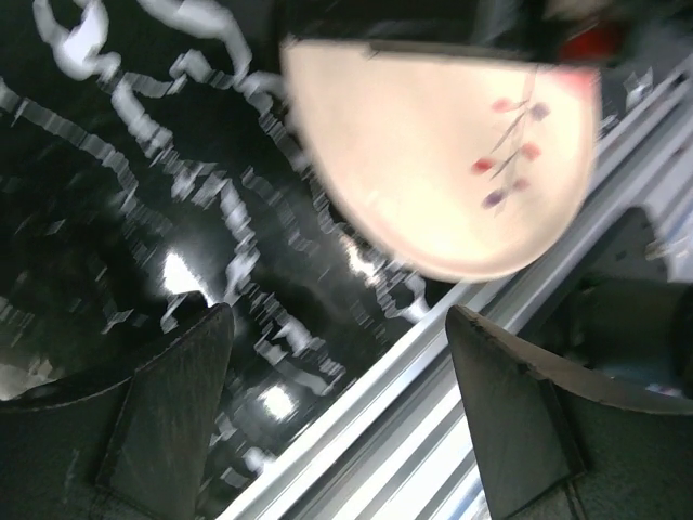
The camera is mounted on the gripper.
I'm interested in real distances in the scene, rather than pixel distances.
Input: Between the spot at (445, 108) and the spot at (351, 132), how far is it?
Output: Approx. 0.061 m
Input: How much distance separates the camera from the spot at (191, 333)?
Output: Approx. 0.111 m
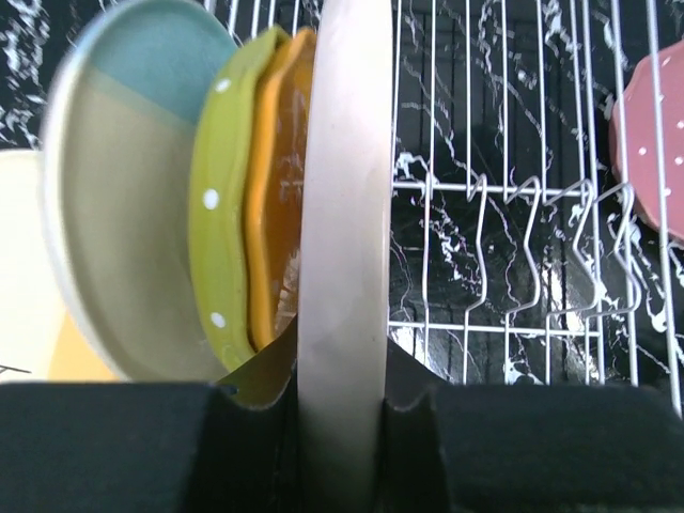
Input: Between the spot at (196, 323) and the spot at (22, 280), how far is it?
Output: Approx. 0.158 m
Input: How much distance separates the camera from the spot at (181, 40)?
Output: Approx. 0.197 m
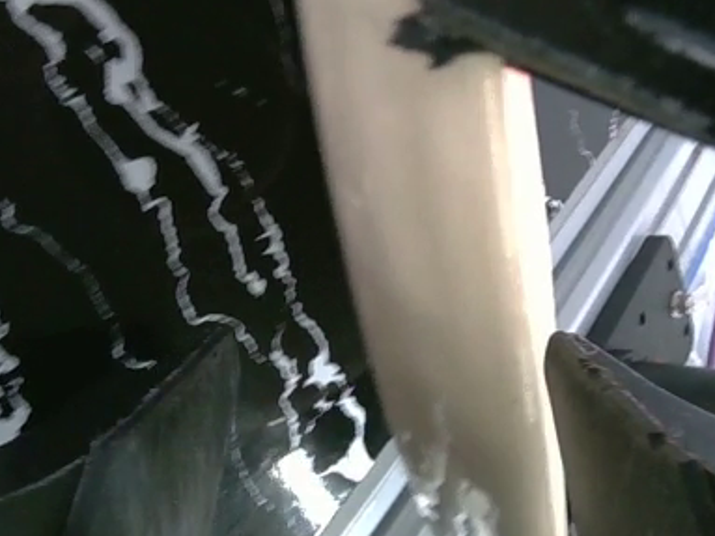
Input: Between the spot at (712, 290) and the spot at (133, 81), how far is it?
Output: Approx. 0.355 m
Input: How much distance separates the camera from the spot at (592, 340)?
Output: Approx. 0.293 m
